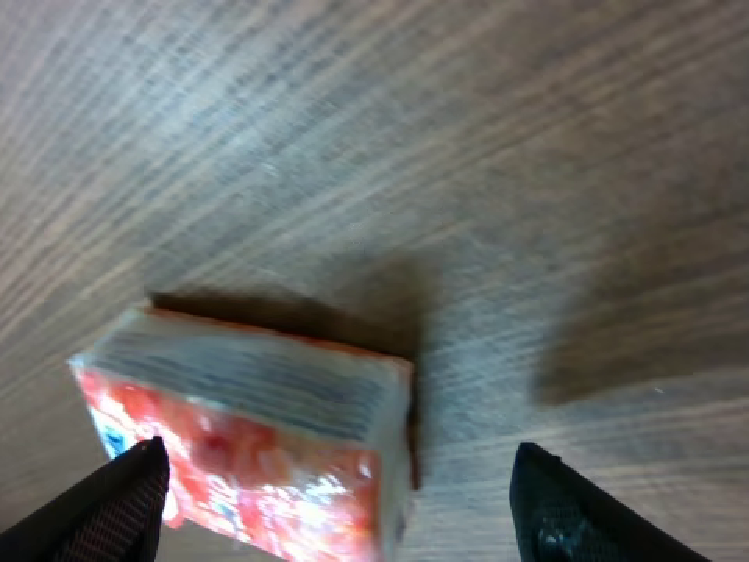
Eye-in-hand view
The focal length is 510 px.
In the wrist camera image, what side-to-side and up-down translation aligns the tool tip with the crinkled packet at (275, 408)? Give it in inches.

0.4 inches left and 0.5 inches up in the gripper's frame.

